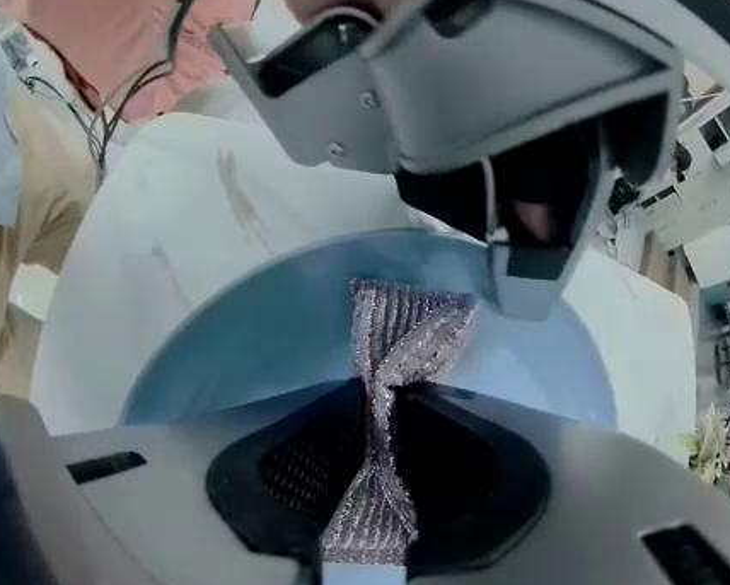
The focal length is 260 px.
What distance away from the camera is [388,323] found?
99 mm

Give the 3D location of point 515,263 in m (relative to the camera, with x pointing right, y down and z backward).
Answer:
(0.063, -0.011, -0.096)

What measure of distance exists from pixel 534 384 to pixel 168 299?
20.5 cm

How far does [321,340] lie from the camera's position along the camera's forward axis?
4.52 inches

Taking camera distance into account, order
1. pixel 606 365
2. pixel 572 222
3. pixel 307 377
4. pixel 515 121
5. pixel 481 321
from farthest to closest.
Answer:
1. pixel 606 365
2. pixel 481 321
3. pixel 307 377
4. pixel 572 222
5. pixel 515 121

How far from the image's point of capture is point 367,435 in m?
0.083

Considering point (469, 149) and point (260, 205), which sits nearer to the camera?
point (469, 149)

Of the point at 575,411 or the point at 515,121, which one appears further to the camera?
the point at 575,411

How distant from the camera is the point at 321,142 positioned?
9.3 cm

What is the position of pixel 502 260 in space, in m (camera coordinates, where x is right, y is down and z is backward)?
(0.057, -0.012, -0.097)

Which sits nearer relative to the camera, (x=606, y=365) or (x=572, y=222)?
(x=572, y=222)

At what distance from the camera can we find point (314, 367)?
11.5 cm

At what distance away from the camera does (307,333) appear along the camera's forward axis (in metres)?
0.112

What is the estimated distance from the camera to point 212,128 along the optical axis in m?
0.132

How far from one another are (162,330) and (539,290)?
17.7 centimetres

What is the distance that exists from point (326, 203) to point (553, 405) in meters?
0.186

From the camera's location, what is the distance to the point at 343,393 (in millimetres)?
79

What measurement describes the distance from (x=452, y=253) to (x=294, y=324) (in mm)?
78

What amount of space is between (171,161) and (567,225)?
20.5 cm

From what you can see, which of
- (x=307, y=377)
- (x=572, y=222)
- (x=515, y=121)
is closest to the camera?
(x=515, y=121)

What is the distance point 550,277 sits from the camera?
0.314 feet

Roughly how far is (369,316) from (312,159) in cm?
7.1

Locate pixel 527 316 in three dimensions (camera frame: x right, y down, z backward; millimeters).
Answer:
(80, 14, -113)
